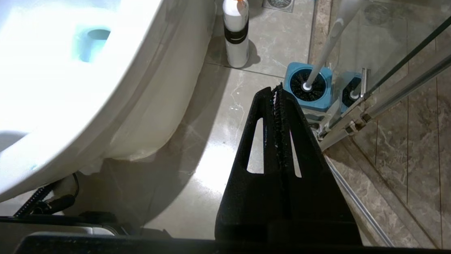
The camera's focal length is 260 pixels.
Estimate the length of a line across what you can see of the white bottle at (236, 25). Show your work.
Actual size ≈ 5.5 cm
Edges: (223, 25), (247, 25)
Size in the image = 247 - 223 = 24 px
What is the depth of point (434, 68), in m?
0.238
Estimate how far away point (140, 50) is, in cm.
32.8
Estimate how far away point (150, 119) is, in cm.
54.8
